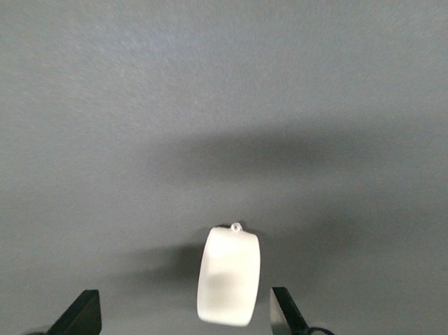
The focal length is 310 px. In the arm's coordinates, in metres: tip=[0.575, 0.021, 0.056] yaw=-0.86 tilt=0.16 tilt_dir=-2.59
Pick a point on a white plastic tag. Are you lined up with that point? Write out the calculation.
White plastic tag: at (227, 276)
Going straight down, the gripper lands at: (194, 259)
Error right in the image ≈ 0.023 m
Error up in the image ≈ 0.002 m
Image right, in the arm's axes = (cos(yaw), sin(yaw)) = (cos(-0.86), sin(-0.86)) = (0.652, -0.758)
Image up, in the arm's axes = (-sin(yaw), cos(yaw)) = (0.758, 0.652)
Move = error right × image right + error up × image up = 0.023 × (0.652, -0.758) + 0.002 × (0.758, 0.652) = (0.017, -0.016) m
Goal = tip + move = (0.575, 0.021) + (0.017, -0.016) = (0.592, 0.005) m
Distance to move = √(0.017² + (-0.016)²) = 0.023 m
Lined up (within 0.02 m)? 0.023 ≥ 0.02, so no
